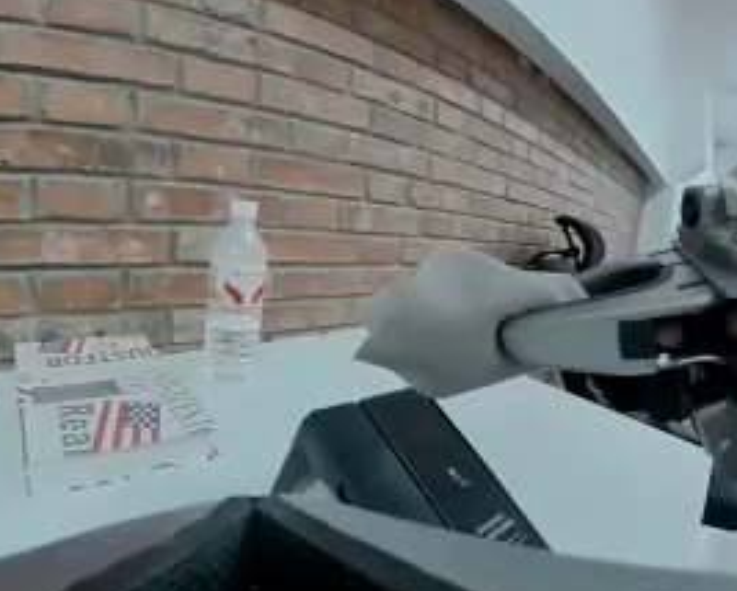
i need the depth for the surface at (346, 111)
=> ~689 mm.
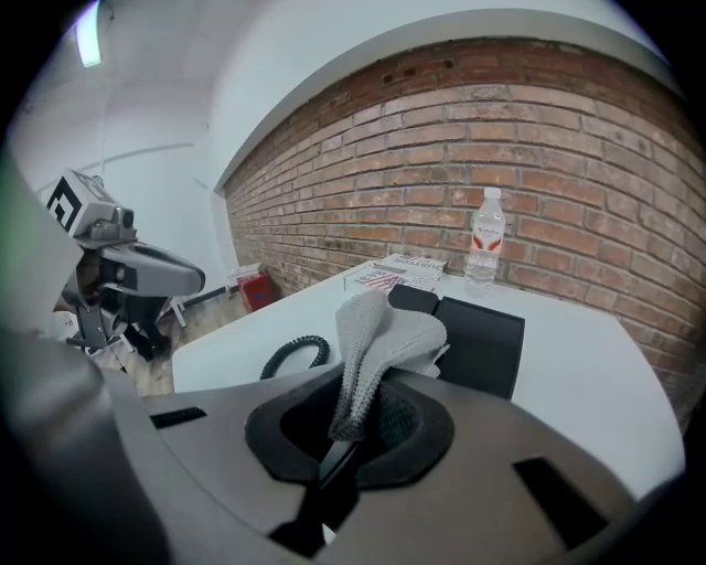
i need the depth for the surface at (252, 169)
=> ~1034 mm.
